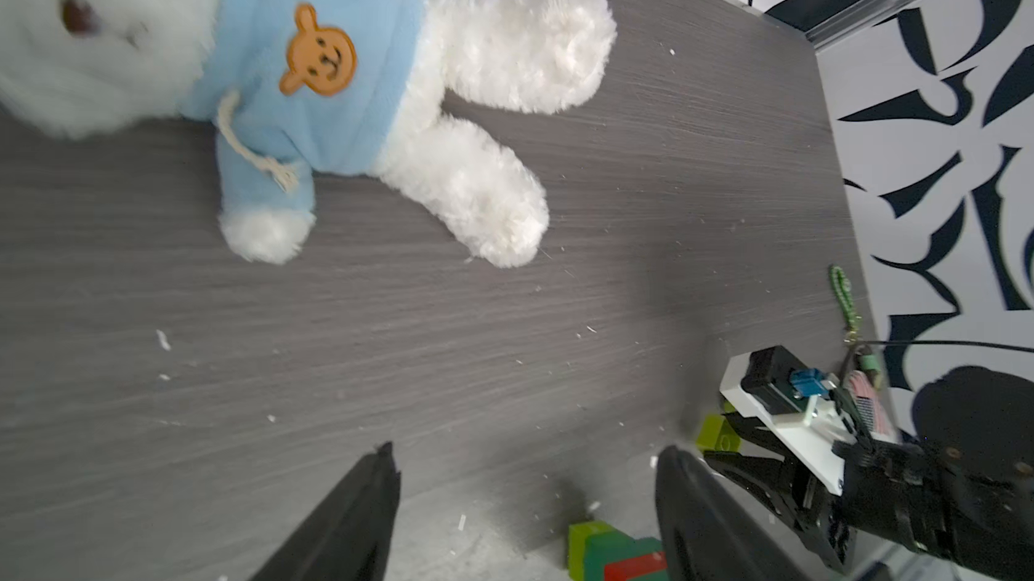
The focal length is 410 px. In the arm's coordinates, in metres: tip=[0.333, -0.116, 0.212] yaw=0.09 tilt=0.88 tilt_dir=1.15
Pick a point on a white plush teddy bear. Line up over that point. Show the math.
White plush teddy bear: pixel (132, 5)
Spot straight below the gripper: (361, 407)
Gap right in the picture ~ -0.115 m
Gap up in the picture ~ 0.147 m
Picture right, in the arm's axes = (cos(yaw), sin(yaw)) = (cos(0.09), sin(0.09)) = (0.996, 0.090)
Picture up, in the arm's axes = (-sin(yaw), cos(yaw)) = (-0.090, 0.996)
Move = gap right * picture right + gap up * picture up = -0.115 * (0.996, 0.090) + 0.147 * (-0.090, 0.996) = (-0.128, 0.136) m
Target = tip + move = (0.333, -0.116) + (-0.128, 0.136) = (0.205, 0.020) m
Length of the move = sqrt((-0.128)**2 + 0.136**2) = 0.187 m
Lined up already (within 0.02 m)? 0.187 >= 0.02, so no
